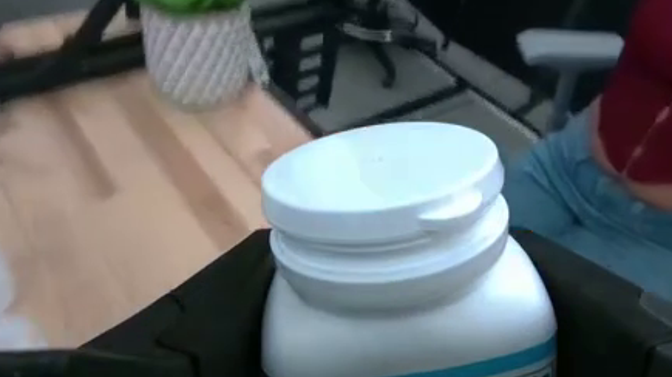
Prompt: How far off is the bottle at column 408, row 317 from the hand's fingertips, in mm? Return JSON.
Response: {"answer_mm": 35}

